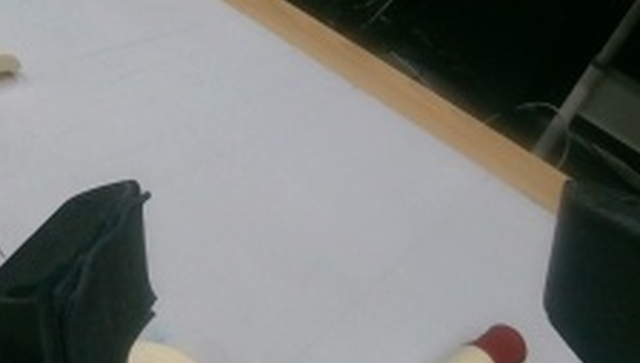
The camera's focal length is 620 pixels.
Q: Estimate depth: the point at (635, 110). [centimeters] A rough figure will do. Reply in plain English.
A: The distance from the camera to the point at (635, 110) is 156 centimeters.
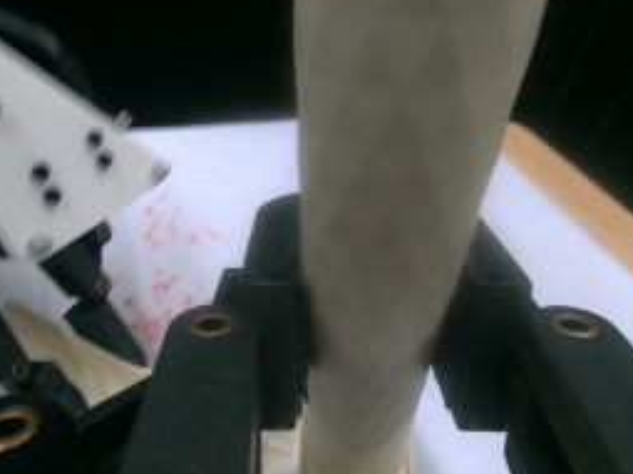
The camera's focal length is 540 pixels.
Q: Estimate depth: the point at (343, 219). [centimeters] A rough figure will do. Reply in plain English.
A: The distance from the camera to the point at (343, 219) is 7 centimeters.
